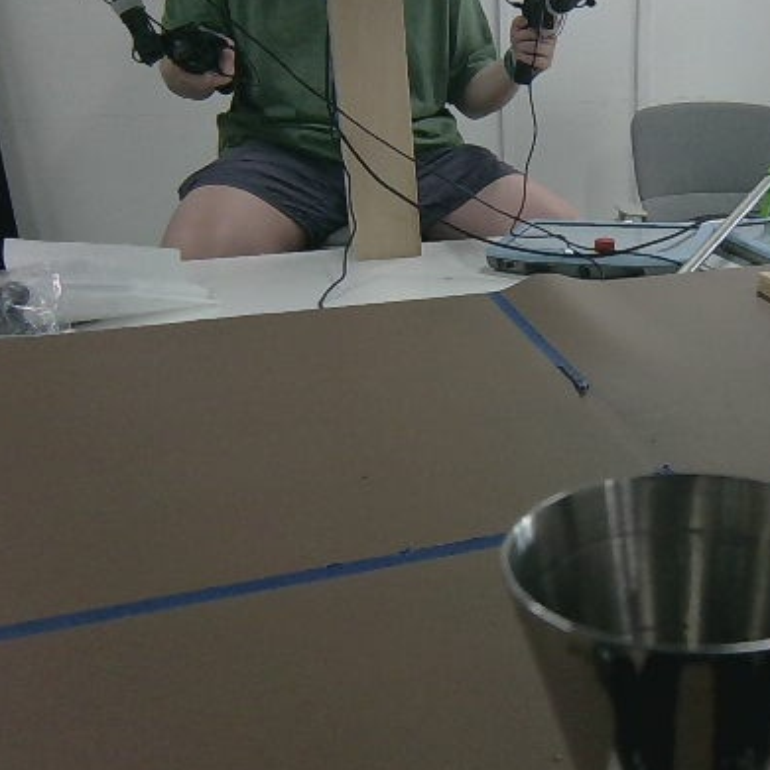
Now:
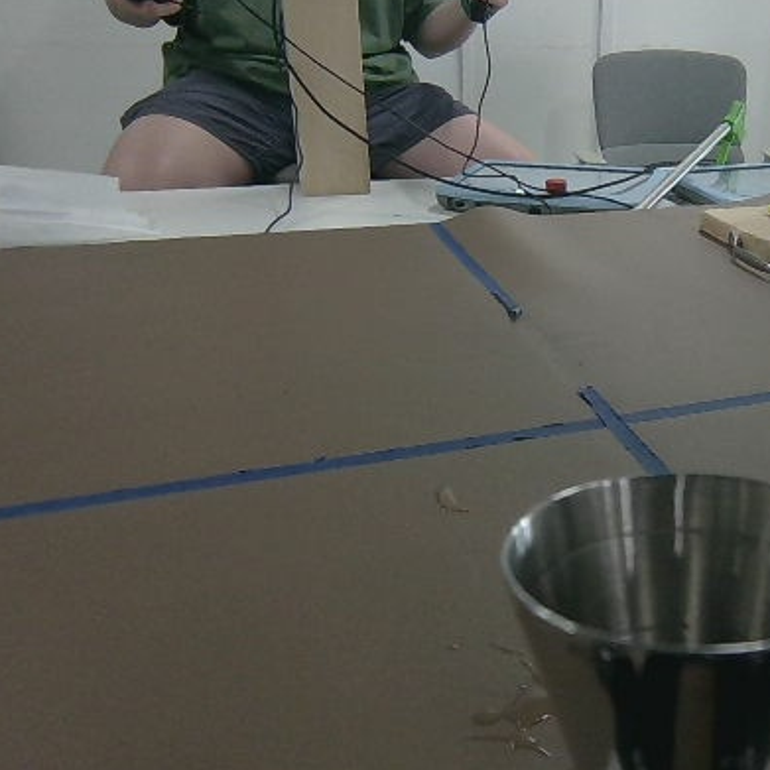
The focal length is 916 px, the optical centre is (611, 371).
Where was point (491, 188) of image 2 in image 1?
[540, 248]
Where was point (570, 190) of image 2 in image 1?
[618, 248]
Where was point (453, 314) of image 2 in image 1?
[522, 389]
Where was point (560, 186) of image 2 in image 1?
[608, 244]
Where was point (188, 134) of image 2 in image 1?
[243, 203]
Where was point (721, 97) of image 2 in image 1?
[760, 147]
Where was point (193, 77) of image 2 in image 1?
[247, 147]
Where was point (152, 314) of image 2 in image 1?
[227, 397]
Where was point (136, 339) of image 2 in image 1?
[214, 424]
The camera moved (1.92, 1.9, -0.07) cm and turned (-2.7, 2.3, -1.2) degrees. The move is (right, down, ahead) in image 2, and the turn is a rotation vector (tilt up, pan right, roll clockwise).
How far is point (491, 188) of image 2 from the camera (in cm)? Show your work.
Same point in image 1: (540, 248)
Lens distortion: small
Corrected for the turn = (540, 248) rotated by (2.7, -2.3, 1.2) degrees = (505, 201)
Shift in x = 505 - 491 = 14 px
Pixels from centre = 505 - 611 = -106 px
Depth = (focal length * move right - pixels from centre * move ahead) / shift = (916 * 1.92 - (-106) * (-0.07)) / 14 = (1758.72 - 7.42) / 14 = 1751.3 / 14 = 125.1 cm
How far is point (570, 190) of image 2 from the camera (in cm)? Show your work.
Same point in image 1: (618, 248)
Lens distortion: small
Corrected for the turn = (618, 248) rotated by (2.7, -2.3, 1.2) degrees = (584, 203)
Shift in x = 584 - 570 = 14 px
Pixels from centre = 584 - 611 = -27 px
Depth = (focal length * move right - pixels from centre * move ahead) / shift = (916 * 1.92 - (-27) * (-0.07)) / 14 = (1758.72 - 1.89) / 14 = 1756.83 / 14 = 125.5 cm
